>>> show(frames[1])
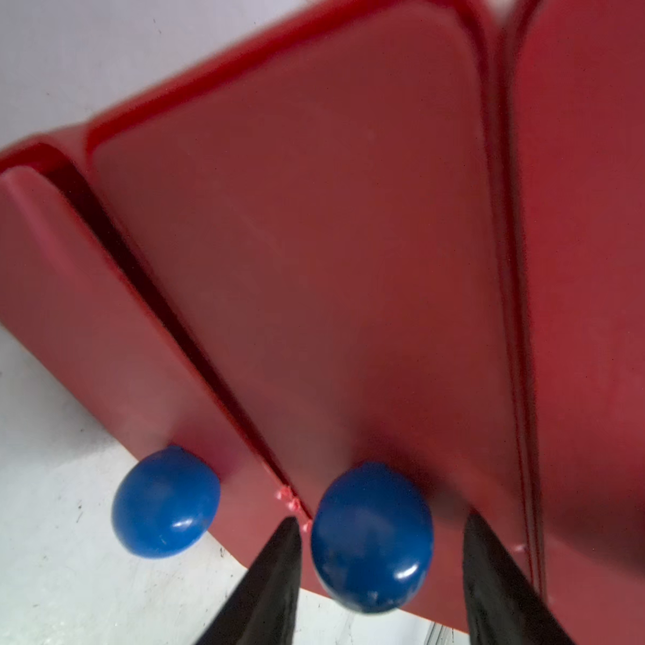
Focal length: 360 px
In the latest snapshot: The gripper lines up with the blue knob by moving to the left.
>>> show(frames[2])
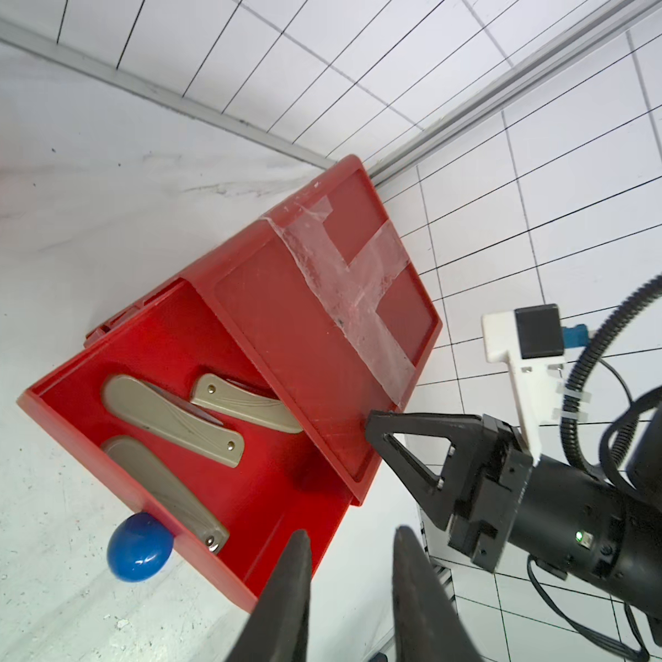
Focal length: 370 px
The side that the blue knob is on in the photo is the left.
